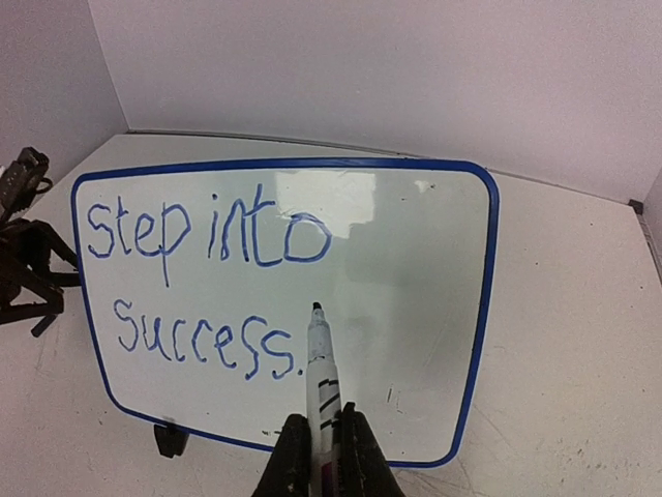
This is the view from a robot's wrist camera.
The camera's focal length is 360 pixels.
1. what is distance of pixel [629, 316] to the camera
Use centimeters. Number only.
31.0
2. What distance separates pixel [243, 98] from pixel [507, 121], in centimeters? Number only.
47.4
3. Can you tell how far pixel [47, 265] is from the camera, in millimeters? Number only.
280
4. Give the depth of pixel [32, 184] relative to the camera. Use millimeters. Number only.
232
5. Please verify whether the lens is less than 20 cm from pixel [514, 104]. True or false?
False
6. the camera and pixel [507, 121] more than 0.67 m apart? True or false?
False
